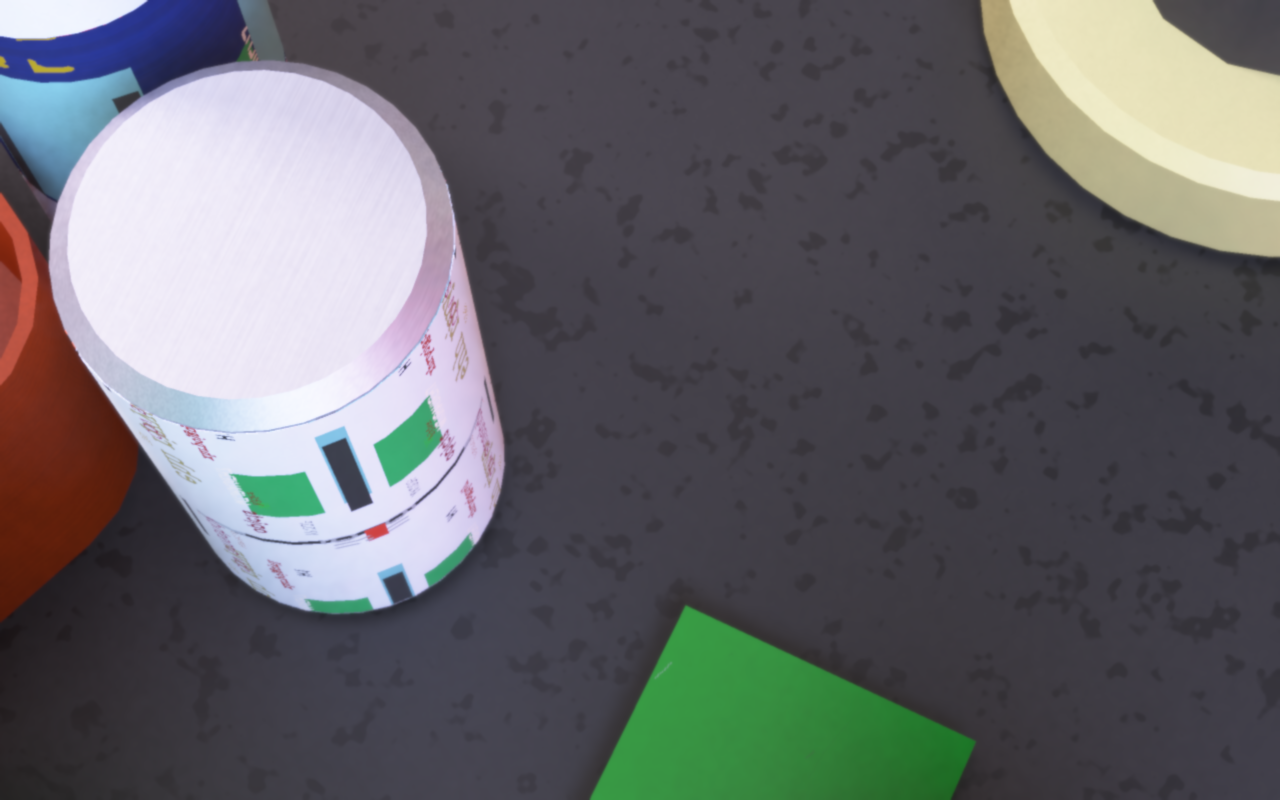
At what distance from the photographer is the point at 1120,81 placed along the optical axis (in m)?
0.468

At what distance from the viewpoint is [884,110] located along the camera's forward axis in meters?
0.506

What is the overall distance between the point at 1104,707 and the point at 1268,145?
0.392ft

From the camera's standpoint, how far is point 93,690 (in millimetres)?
464

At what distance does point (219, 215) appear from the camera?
366 millimetres

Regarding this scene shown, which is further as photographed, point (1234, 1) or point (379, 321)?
point (1234, 1)

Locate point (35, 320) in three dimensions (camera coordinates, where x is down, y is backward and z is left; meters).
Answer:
(-0.014, -0.404, 0.108)

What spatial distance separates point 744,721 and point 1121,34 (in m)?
0.163

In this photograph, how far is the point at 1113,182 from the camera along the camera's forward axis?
1.587 ft

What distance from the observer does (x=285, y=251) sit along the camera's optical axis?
1.192 feet

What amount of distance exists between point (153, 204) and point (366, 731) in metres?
0.138

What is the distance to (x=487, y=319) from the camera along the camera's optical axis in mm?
490

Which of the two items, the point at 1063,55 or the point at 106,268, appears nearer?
the point at 106,268

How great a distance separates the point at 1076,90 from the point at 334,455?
18.6 cm

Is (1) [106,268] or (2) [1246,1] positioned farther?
(2) [1246,1]

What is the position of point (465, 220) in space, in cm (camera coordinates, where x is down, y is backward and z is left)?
(-4.0, -49.8, 3.8)

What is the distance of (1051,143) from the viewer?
492mm

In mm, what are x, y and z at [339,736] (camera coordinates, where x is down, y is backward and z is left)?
(68, -460, 61)

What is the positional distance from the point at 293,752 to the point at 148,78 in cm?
14.0

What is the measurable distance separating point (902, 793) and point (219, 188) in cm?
18.1

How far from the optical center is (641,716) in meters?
0.451
